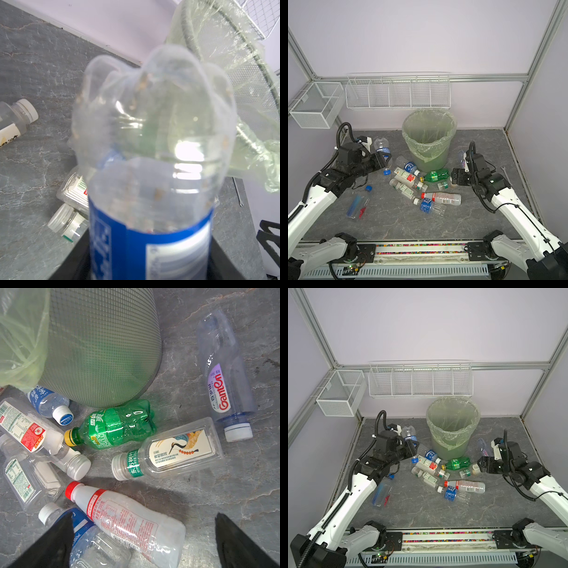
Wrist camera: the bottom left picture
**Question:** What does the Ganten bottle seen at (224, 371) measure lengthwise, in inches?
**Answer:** 7.2 inches

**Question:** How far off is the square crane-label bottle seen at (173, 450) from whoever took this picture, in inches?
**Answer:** 8.4 inches

